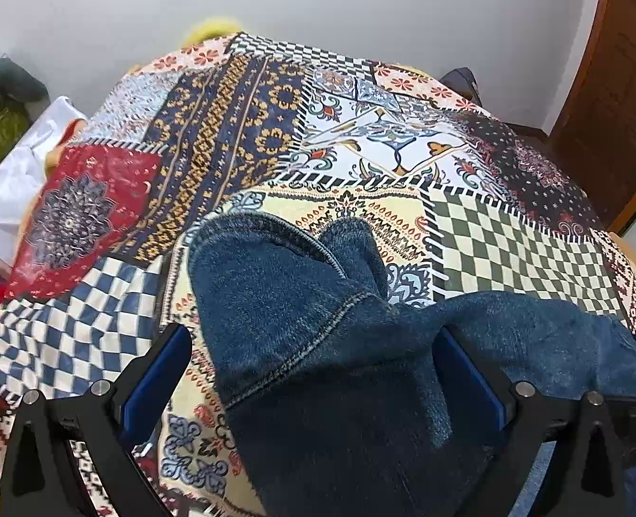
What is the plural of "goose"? The plural of "goose" is "geese".
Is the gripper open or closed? The gripper is open.
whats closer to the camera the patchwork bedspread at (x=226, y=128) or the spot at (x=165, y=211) spot at (x=165, y=211)
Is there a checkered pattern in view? Yes, there are checkered patches in view.
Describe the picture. A gripper with two black jaws reaches toward a crumpled piece of blue denim lying on a colorful patchwork-patterned cover.
